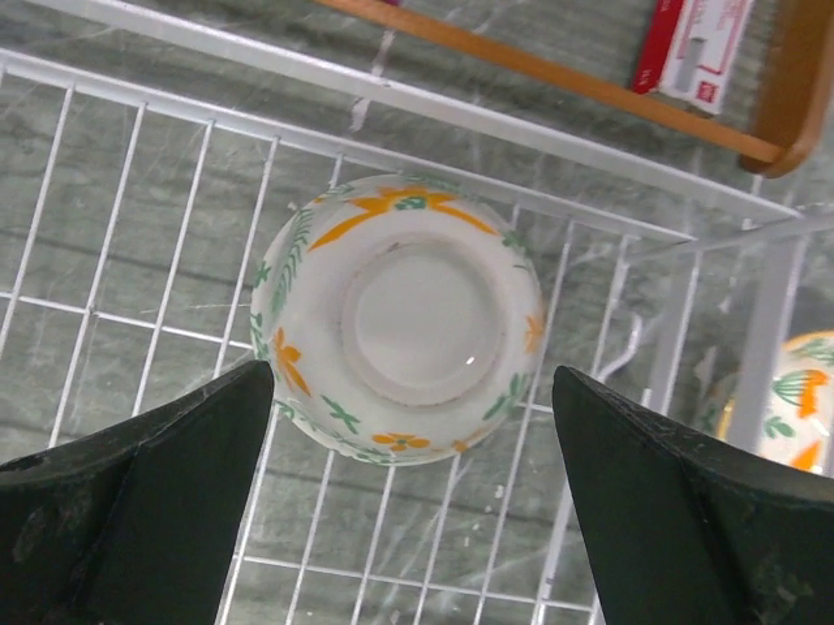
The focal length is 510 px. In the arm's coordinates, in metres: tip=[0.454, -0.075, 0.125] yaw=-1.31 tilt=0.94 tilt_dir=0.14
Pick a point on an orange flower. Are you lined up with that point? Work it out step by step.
Orange flower: pixel (398, 442)
Where the gripper would land if lowered straight down: (415, 378)
Offset right in the picture ≈ -0.003 m
Offset up in the picture ≈ -0.023 m
Picture right, in the arm's axes = (cos(yaw), sin(yaw)) = (cos(-1.31), sin(-1.31)) = (0.258, -0.966)
Picture up, in the arm's axes = (-sin(yaw), cos(yaw)) = (0.966, 0.258)
Move = offset right × picture right + offset up × picture up = -0.003 × (0.258, -0.966) + (-0.023) × (0.966, 0.258) = (-0.023, -0.003) m
New position = tip + move = (0.454, -0.075) + (-0.023, -0.003) = (0.431, -0.078) m
Distance to move = √((-0.023)² + (-0.003)²) = 0.023 m
Lined up (within 0.02 m)? 0.023 ≥ 0.02, so no
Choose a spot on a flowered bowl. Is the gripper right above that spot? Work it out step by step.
Flowered bowl: pixel (398, 313)
Where the gripper would land if lowered straight down: (415, 378)
Offset right in the picture ≈ -0.005 m
Offset up in the picture ≈ 0.020 m
Picture right, in the arm's axes = (cos(yaw), sin(yaw)) = (cos(-1.31), sin(-1.31)) = (0.258, -0.966)
Picture up, in the arm's axes = (-sin(yaw), cos(yaw)) = (0.966, 0.258)
Move = offset right × picture right + offset up × picture up = -0.005 × (0.258, -0.966) + 0.020 × (0.966, 0.258) = (0.018, 0.010) m
New position = tip + move = (0.454, -0.075) + (0.018, 0.010) = (0.472, -0.065) m
Distance to move = √(0.018² + 0.010²) = 0.021 m
Lined up (within 0.02 m)? 0.021 ≥ 0.02, so no
